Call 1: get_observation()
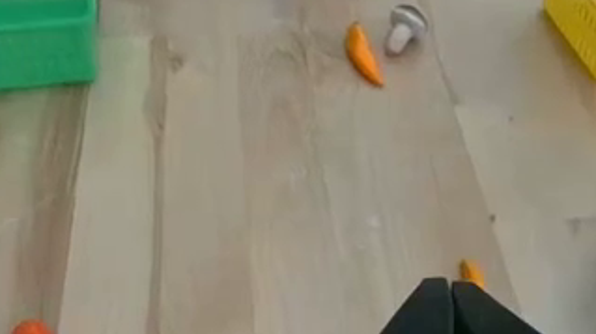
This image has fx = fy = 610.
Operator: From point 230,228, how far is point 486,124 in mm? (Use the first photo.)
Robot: Point 230,228 and point 486,124 sit about 180 mm from each other.
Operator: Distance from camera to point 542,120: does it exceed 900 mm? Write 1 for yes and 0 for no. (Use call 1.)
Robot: 0
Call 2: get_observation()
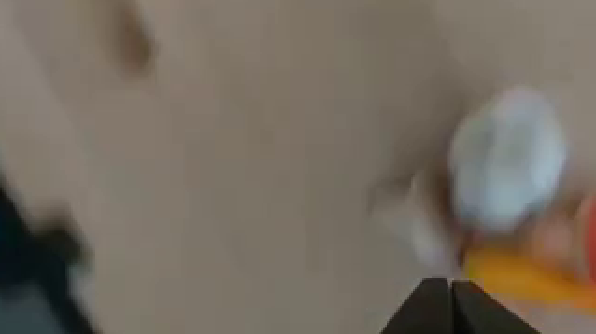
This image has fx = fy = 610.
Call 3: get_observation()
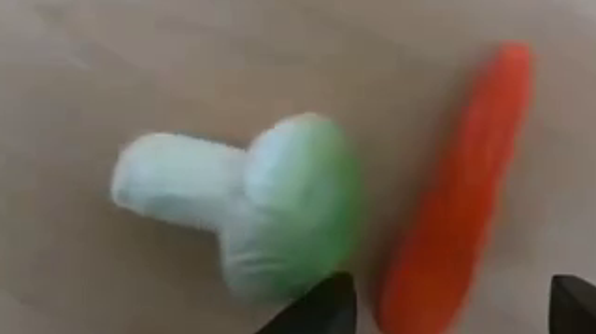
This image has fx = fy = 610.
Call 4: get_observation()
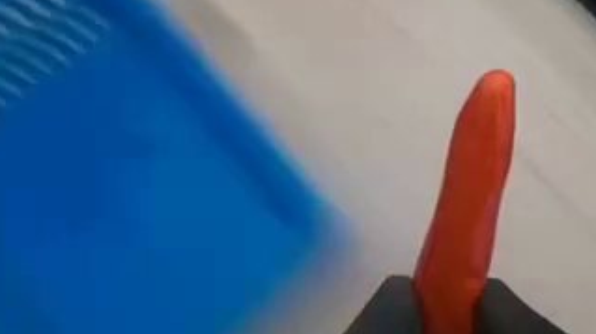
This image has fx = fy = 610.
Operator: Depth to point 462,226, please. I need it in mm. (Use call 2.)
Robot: The z-distance from the camera to point 462,226 is 184 mm.
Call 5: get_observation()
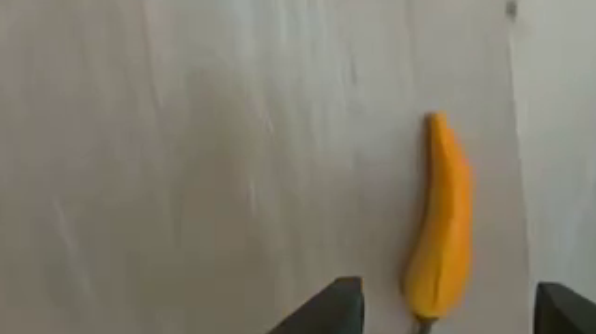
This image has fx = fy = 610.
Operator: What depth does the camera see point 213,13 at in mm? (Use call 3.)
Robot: Measured from the camera, point 213,13 is 94 mm away.
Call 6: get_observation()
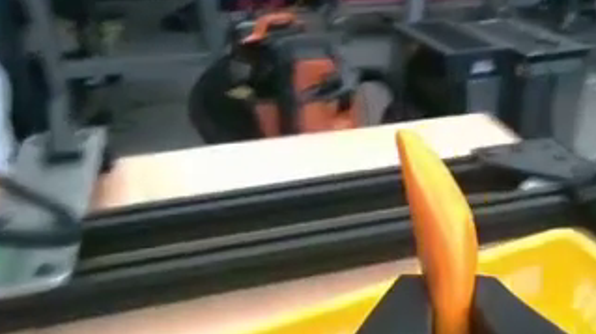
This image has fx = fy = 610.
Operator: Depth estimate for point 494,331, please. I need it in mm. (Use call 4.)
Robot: Point 494,331 appears at a camera distance of 81 mm.
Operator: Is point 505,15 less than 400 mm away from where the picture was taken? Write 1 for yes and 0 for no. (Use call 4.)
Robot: 1
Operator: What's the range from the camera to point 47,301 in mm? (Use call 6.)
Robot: The distance between the lens and point 47,301 is 301 mm.
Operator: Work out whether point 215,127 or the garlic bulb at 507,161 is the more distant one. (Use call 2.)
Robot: Measured from the camera, the farther of point 215,127 and the garlic bulb at 507,161 is point 215,127.
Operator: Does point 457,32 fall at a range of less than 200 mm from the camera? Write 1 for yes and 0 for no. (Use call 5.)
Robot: 1
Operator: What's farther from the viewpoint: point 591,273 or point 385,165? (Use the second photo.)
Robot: Measured from the camera, the farther of point 591,273 and point 385,165 is point 385,165.
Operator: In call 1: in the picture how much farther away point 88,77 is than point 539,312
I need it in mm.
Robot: The extra depth of point 88,77 over point 539,312 is 107 mm.
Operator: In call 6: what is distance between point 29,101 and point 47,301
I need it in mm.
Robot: The estimated distance from point 47,301 to point 29,101 is 2136 mm.
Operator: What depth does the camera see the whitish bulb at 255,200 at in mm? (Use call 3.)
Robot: The camera is separated from the whitish bulb at 255,200 by 94 mm.
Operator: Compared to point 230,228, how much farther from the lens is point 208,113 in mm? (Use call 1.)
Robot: Compared with point 230,228, point 208,113 is farther from the lens by 55 mm.
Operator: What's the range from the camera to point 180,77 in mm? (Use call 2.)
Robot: Point 180,77 lies at roughly 217 mm from the camera.
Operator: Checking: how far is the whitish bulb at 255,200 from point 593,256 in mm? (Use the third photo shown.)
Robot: Straight-line distance, the whitish bulb at 255,200 to point 593,256: 63 mm.
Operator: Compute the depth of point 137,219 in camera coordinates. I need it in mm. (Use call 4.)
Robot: The distance between the lens and point 137,219 is 239 mm.
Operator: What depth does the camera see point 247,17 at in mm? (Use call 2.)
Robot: Point 247,17 appears at a camera distance of 200 mm.
